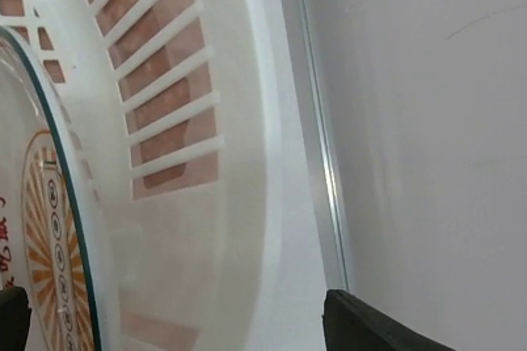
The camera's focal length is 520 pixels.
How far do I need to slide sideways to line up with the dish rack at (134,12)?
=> 2.9 centimetres to the left
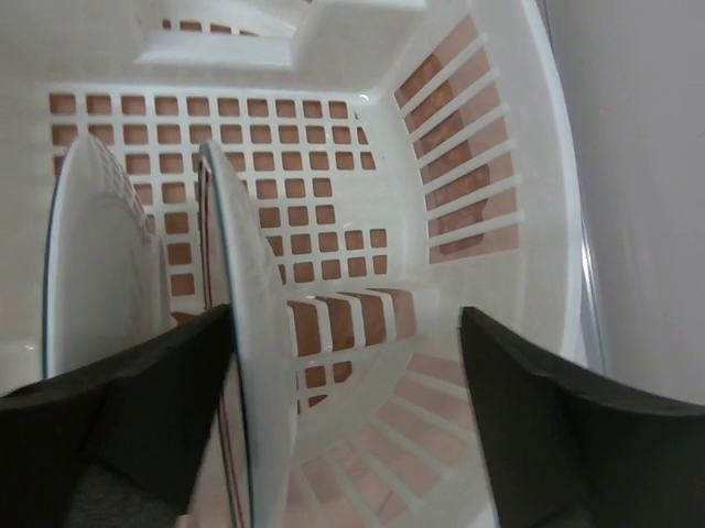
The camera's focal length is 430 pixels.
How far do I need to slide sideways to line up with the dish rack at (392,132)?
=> 2.9 centimetres to the right
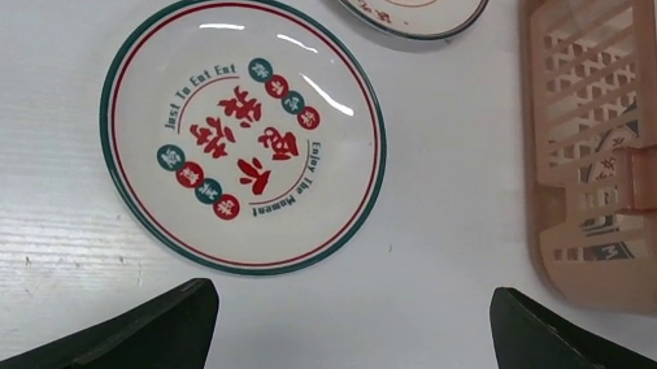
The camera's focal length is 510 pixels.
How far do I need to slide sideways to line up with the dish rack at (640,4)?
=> 19.6 centimetres to the right
